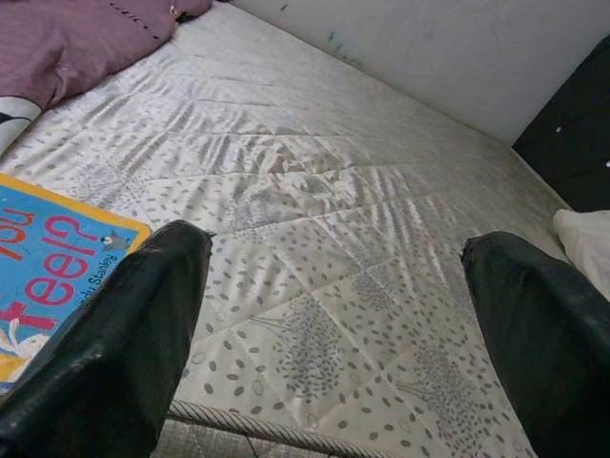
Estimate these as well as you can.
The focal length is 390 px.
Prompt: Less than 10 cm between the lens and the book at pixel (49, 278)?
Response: No

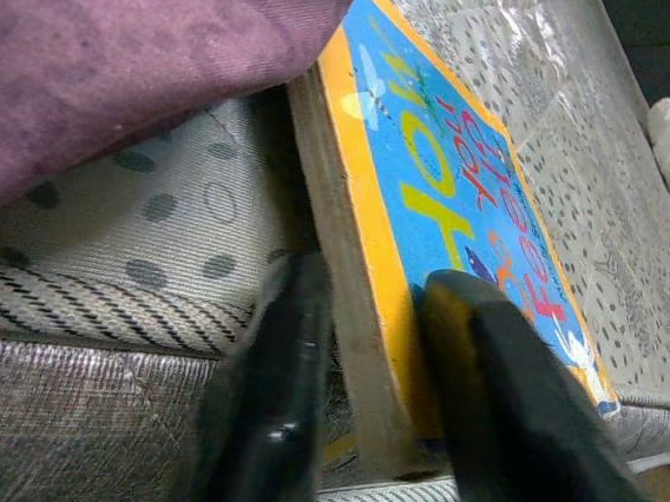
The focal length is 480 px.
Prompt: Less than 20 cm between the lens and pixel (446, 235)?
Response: Yes

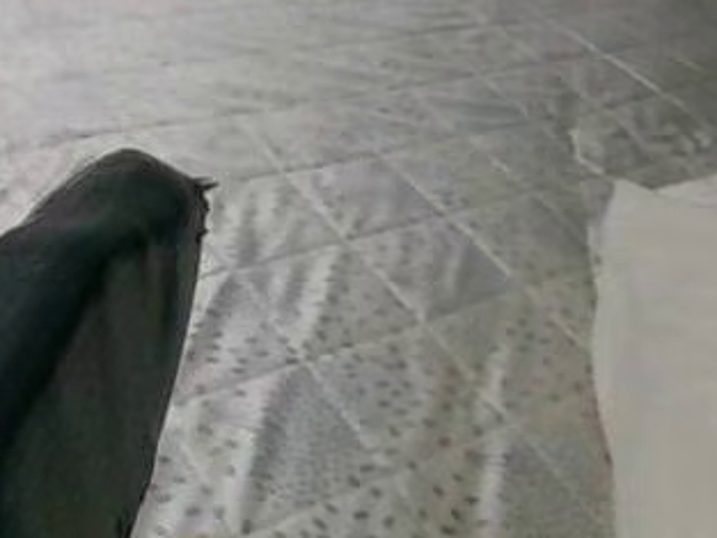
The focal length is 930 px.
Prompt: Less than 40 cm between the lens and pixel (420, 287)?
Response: No

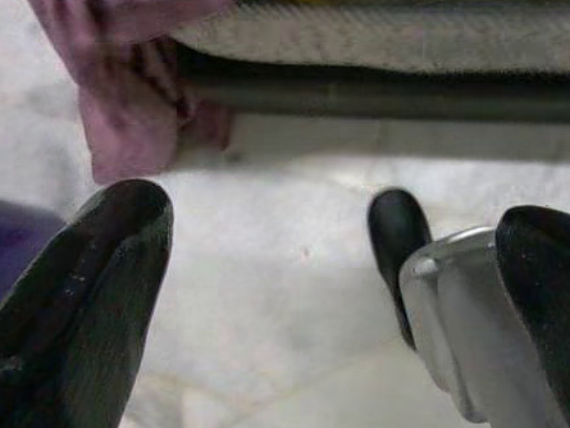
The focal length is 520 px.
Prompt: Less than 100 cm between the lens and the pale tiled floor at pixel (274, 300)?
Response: Yes

